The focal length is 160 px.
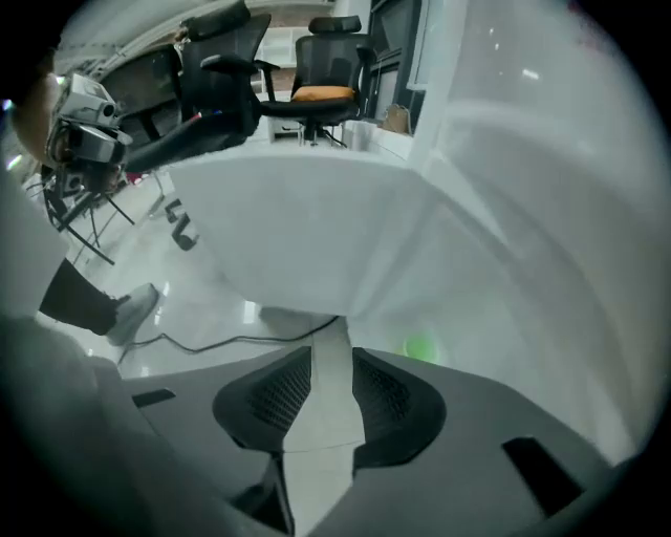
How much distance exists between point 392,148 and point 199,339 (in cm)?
111.4

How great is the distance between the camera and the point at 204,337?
35.3 cm

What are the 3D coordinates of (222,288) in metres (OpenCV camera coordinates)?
(-0.358, 0.062, 0.458)

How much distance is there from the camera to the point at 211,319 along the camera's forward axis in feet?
1.27

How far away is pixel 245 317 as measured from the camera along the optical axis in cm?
40.8

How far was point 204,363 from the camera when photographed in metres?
0.31

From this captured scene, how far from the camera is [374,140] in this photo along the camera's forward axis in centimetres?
79.9

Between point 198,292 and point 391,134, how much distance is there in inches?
44.10

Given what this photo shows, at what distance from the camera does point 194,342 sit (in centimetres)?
33.8

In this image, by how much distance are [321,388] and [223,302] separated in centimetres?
37.0

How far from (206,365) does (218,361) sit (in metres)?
0.04

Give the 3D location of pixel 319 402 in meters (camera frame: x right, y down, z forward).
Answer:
(-0.030, 0.296, 0.296)

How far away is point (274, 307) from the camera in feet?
1.43

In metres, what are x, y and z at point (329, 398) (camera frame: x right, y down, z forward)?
(-0.007, 0.290, 0.303)

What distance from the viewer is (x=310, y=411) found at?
28.1 cm

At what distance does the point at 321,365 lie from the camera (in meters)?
0.35
